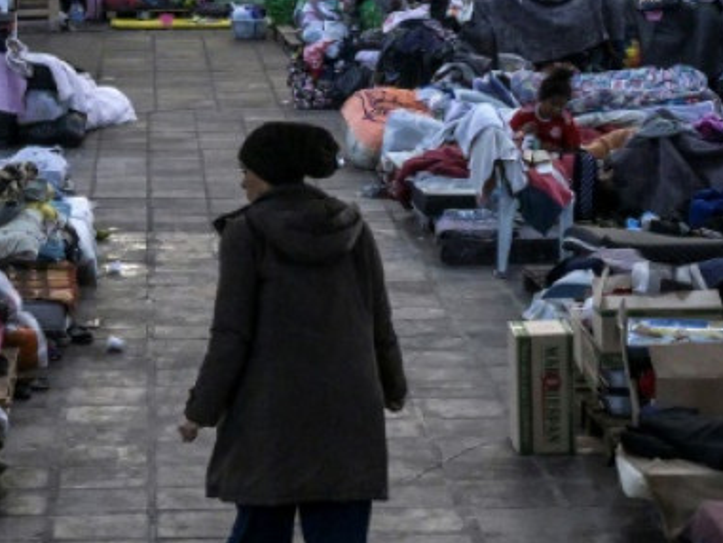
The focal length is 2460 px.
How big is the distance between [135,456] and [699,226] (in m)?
4.09

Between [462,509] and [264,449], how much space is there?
7.57ft

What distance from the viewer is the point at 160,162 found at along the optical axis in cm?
1614

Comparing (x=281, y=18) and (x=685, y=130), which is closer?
(x=685, y=130)

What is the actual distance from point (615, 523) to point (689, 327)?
0.97 m

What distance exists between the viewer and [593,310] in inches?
364

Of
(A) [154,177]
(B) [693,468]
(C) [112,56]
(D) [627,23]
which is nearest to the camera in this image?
(B) [693,468]

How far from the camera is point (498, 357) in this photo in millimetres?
10829

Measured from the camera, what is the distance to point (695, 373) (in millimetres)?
8697

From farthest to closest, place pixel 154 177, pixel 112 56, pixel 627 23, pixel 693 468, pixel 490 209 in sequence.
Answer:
pixel 112 56 → pixel 627 23 → pixel 154 177 → pixel 490 209 → pixel 693 468

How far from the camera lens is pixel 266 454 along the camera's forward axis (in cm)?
637

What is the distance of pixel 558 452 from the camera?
9220mm

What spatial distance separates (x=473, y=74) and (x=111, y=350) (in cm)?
692

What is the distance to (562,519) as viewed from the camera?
332 inches

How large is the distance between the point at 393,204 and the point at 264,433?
8.11 metres

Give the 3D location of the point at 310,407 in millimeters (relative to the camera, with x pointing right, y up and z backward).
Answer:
(-133, -351, -6373)

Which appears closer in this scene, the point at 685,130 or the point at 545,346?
the point at 545,346

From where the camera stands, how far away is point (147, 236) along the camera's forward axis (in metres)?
13.5

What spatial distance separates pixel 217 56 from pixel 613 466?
13749 millimetres

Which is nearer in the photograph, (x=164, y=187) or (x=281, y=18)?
(x=164, y=187)

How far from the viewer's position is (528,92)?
1660cm

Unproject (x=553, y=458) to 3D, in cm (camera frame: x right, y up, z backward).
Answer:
(71, -70, -919)

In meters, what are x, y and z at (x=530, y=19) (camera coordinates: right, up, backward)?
(1.27, 1.89, -18.52)
